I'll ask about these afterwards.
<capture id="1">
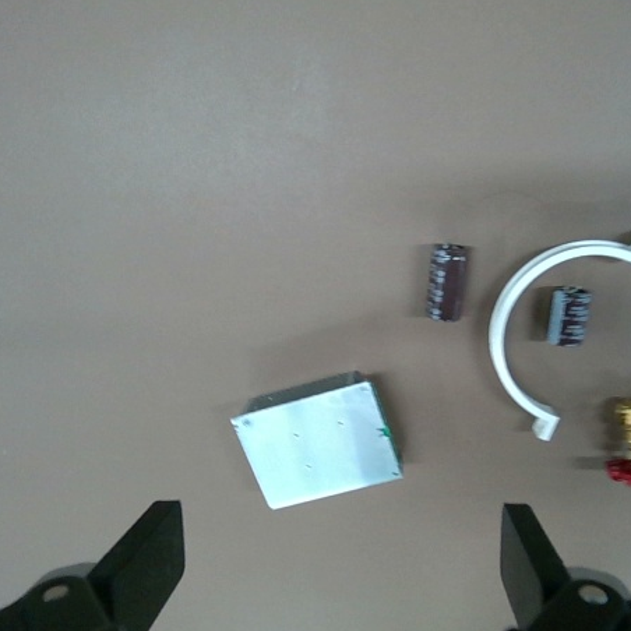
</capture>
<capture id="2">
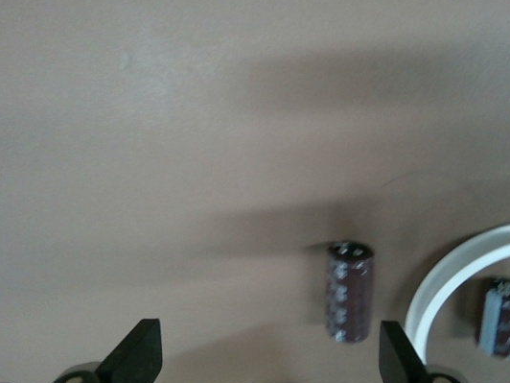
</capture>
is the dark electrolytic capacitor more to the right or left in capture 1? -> right
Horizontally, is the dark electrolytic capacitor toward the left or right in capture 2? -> right
